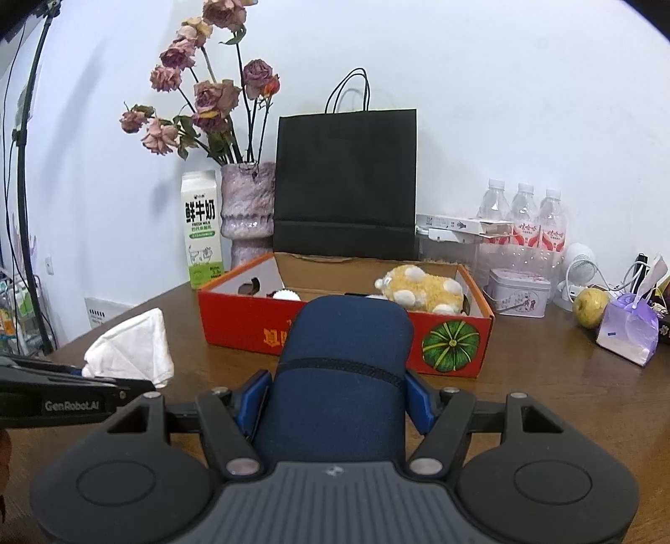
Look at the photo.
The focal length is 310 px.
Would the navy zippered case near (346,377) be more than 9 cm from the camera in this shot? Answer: Yes.
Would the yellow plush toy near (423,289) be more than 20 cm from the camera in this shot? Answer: Yes.
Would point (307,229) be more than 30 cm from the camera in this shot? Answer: Yes.
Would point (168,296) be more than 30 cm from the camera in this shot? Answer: Yes.
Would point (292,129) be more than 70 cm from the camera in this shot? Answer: No.
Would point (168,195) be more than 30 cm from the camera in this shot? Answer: Yes.
